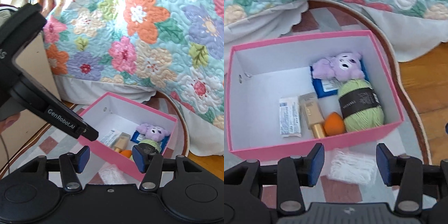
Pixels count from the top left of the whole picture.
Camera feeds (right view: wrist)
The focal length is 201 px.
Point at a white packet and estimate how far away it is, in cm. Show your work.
Location: (351, 168)
Endpoints: (330, 163), (376, 172)
Size in the image = sqrt((376 - 330)**2 + (172 - 163)**2) = 47 px
Physical size ~ 8.7 cm
Distance from the camera = focal length * physical size / size in the image = 201 * 8.7 / 47 = 37.2 cm
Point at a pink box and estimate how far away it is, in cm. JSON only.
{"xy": [283, 149], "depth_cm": 30.0}
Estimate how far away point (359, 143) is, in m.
0.399
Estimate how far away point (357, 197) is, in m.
0.361
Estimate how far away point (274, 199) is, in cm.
33.0
